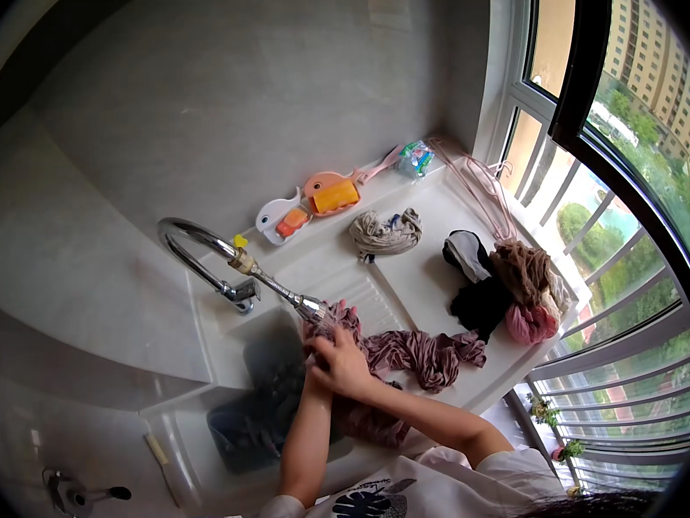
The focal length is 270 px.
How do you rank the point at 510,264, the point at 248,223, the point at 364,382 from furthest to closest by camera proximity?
the point at 248,223 → the point at 510,264 → the point at 364,382

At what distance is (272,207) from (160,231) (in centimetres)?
32.2

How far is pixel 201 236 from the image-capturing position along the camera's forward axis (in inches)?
13.30

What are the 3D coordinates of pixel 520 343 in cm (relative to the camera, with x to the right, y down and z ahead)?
(38.7, 18.4, 47.3)

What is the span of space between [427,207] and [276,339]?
1.769ft

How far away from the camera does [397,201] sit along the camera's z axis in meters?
0.69

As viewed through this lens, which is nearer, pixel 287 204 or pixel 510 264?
pixel 510 264

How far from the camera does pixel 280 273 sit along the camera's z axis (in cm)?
67.2

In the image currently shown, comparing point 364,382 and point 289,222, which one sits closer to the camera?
point 364,382

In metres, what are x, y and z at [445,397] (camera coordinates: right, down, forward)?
(0.209, 0.284, 0.470)

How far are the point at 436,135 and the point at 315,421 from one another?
2.694ft

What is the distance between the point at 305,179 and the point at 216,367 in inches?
20.04

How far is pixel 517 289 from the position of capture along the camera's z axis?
1.571 ft

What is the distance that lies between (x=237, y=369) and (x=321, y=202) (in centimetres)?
49.5

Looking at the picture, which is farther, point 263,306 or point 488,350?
point 263,306

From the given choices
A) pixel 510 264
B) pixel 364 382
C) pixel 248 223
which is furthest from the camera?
pixel 248 223

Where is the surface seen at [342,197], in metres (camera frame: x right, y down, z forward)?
(-0.004, -0.152, 0.645)

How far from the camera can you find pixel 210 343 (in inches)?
22.59

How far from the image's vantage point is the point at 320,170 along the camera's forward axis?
0.65 meters

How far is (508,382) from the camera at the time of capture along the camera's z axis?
0.45 metres

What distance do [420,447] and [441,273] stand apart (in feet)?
1.30

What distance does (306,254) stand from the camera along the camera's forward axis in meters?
0.67

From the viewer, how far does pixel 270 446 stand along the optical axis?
0.56 meters
